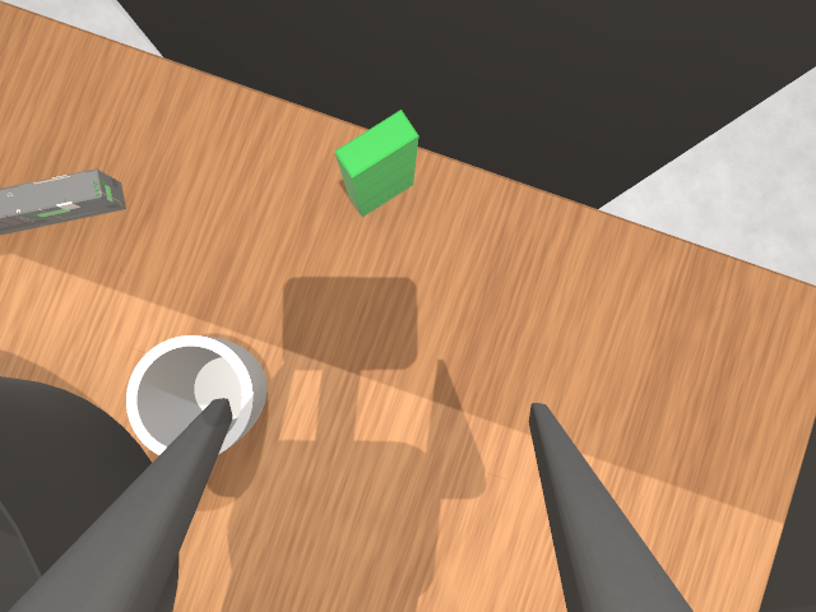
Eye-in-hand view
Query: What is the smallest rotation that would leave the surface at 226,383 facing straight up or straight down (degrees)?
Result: 0 degrees.
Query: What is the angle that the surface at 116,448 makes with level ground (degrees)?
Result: 81 degrees.
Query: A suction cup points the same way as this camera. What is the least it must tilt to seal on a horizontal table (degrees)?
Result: 4 degrees.
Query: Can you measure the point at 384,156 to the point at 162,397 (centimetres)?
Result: 15.9 cm.
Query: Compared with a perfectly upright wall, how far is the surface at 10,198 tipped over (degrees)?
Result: 90 degrees.
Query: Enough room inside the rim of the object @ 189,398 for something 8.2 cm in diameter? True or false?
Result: False.
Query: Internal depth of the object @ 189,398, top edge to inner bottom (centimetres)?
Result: 5.2 cm.
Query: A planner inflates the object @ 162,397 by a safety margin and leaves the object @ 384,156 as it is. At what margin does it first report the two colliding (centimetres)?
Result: 9.2 cm.
